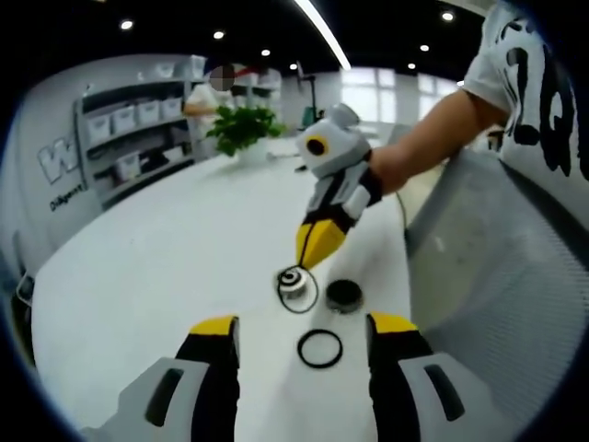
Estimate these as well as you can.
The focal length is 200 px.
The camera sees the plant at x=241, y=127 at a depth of 0.72 meters.
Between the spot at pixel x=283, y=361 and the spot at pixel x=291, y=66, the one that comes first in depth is the spot at pixel x=283, y=361.
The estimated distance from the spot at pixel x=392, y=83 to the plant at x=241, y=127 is 4.81 meters.
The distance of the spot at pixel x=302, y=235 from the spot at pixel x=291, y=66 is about 5.45 meters.
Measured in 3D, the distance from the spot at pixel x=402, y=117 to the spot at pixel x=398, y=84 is 0.90 meters.
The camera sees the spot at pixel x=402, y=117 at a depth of 3.76 meters.
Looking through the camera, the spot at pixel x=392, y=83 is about 3.42 meters away.
